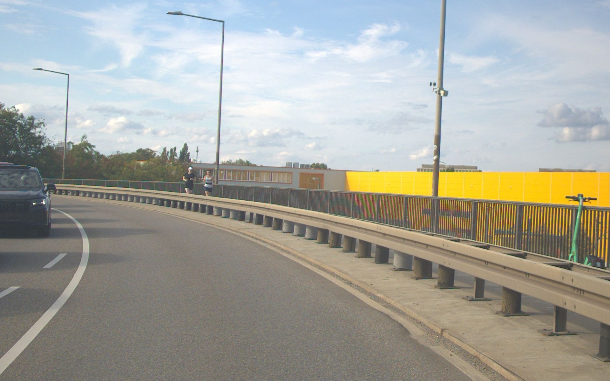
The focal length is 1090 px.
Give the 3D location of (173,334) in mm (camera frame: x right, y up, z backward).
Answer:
(-1212, -1374, -10188)

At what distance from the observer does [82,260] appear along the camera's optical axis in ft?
62.1

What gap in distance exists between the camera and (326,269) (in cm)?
1745

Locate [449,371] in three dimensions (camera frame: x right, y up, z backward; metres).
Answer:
(1.11, -1.41, -8.31)

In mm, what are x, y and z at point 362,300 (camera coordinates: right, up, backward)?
(709, -1357, -13066)

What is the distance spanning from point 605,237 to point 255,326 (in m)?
6.84

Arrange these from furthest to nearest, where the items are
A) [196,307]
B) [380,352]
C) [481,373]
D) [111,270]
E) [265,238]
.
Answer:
1. [265,238]
2. [111,270]
3. [196,307]
4. [380,352]
5. [481,373]

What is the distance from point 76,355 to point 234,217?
83.5 ft

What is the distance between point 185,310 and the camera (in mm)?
11961

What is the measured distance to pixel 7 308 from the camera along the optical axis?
12.3 metres

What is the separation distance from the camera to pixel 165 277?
15989 millimetres

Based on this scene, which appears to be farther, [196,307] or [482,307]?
[196,307]

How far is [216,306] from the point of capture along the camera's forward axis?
12397 mm

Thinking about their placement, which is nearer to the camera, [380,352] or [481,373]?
[481,373]

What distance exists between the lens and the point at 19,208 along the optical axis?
83.3ft

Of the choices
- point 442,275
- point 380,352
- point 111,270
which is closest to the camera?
point 380,352

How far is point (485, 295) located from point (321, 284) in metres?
3.39

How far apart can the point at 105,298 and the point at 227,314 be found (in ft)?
7.06

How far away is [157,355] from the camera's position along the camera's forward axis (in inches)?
356

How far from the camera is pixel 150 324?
431 inches

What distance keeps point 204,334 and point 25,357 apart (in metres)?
1.84

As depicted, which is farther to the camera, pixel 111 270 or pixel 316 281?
pixel 111 270

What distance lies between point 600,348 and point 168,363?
11.5 ft
